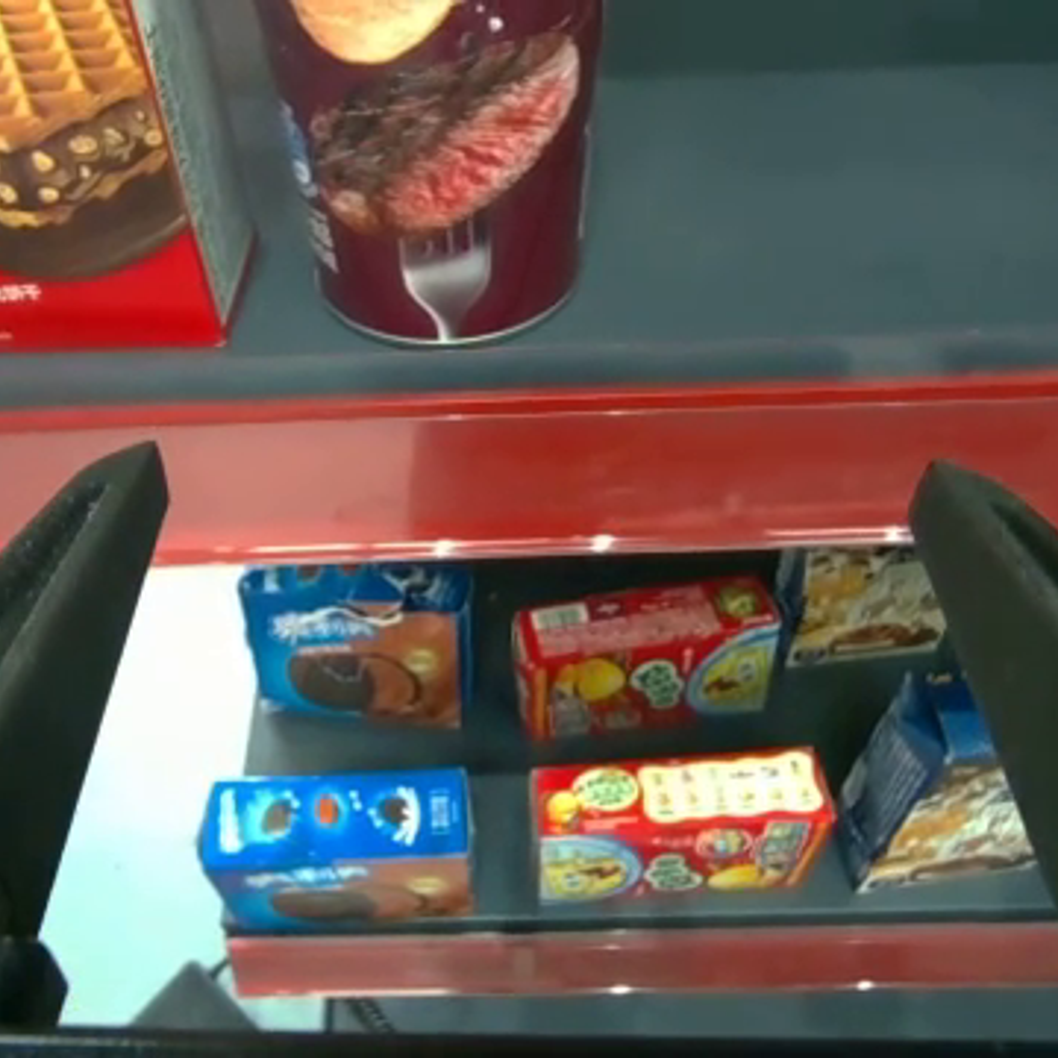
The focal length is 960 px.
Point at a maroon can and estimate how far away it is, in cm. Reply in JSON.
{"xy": [433, 86], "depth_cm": 17.9}
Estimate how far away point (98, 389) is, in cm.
21.9
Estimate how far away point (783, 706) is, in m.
0.526
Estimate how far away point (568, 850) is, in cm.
44.3
